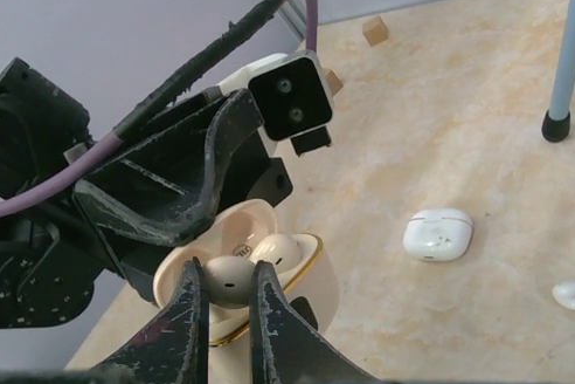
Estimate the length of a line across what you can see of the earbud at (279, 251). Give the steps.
Actual size ≈ 1.4 cm
Edges: (260, 243), (300, 261)
Apparent size = √((300 − 260)² + (261 − 243)²) = 44 px
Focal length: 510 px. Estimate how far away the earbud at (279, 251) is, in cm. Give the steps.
Depth = focal length × actual size / apparent size = 510 × 1.4 / 44 = 16.2 cm
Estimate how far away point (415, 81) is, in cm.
58.3
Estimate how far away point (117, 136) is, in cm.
22.4
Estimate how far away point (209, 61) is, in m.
0.214
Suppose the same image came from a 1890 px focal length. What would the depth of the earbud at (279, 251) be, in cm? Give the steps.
Depth = focal length × actual size / apparent size = 1890 × 1.4 / 44 = 60.1 cm
